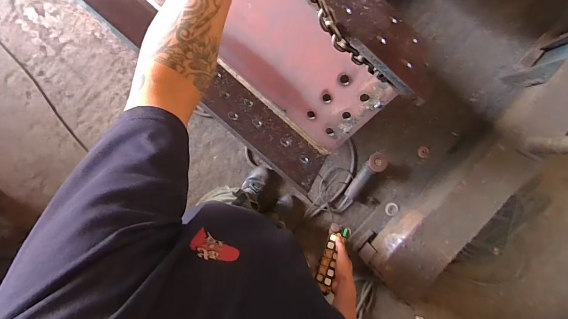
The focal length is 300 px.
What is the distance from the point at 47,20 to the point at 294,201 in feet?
4.69

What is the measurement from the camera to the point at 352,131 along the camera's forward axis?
882mm

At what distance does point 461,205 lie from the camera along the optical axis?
118.8cm

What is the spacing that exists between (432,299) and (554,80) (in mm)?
1151

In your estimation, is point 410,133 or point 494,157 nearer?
point 494,157

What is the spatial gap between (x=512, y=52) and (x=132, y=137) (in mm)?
1935

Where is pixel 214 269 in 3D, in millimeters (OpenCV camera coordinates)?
(-58, 92, 255)

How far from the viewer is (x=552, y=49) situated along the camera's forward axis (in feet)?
4.84

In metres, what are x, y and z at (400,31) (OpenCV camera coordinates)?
(0.285, -0.313, 0.743)

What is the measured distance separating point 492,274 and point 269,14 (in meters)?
1.68

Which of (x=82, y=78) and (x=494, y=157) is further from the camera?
(x=82, y=78)

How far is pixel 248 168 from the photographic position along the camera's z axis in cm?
154.0

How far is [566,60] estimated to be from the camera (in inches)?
49.24

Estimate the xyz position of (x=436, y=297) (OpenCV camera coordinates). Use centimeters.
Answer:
(78.4, 70.8, 155.7)

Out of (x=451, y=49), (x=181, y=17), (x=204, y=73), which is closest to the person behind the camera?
(x=181, y=17)

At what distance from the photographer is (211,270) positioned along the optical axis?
0.25m

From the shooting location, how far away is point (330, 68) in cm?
80.5

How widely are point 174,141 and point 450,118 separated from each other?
1665 mm

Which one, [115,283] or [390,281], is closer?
[115,283]

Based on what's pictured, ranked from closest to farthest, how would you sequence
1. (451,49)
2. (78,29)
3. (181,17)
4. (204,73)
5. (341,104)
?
1. (181,17)
2. (204,73)
3. (341,104)
4. (78,29)
5. (451,49)

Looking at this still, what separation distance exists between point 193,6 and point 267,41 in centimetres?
50.5

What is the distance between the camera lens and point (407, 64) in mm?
647

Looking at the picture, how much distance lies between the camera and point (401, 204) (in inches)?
61.11
